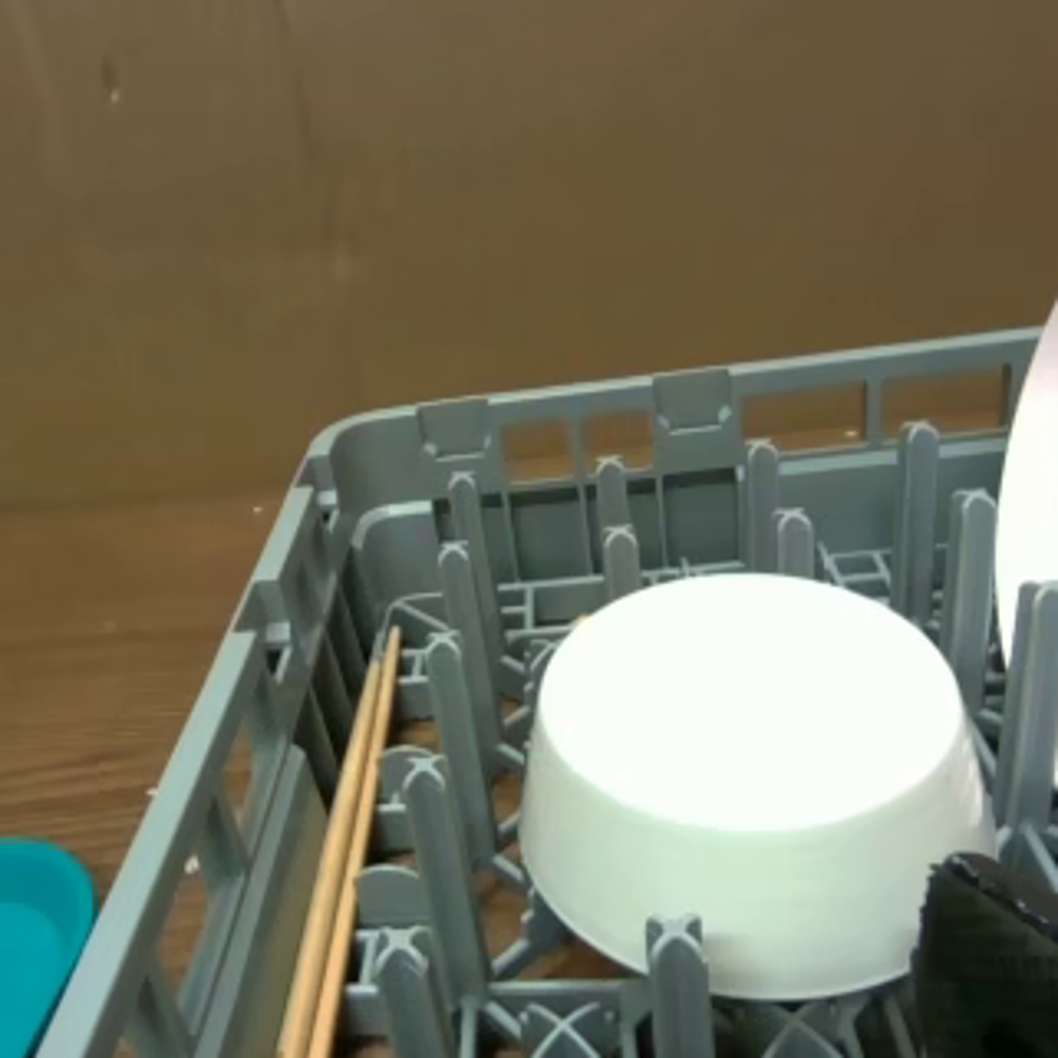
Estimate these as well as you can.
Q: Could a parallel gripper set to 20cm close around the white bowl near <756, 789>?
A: yes
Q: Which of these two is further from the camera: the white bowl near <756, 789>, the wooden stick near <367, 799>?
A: the wooden stick
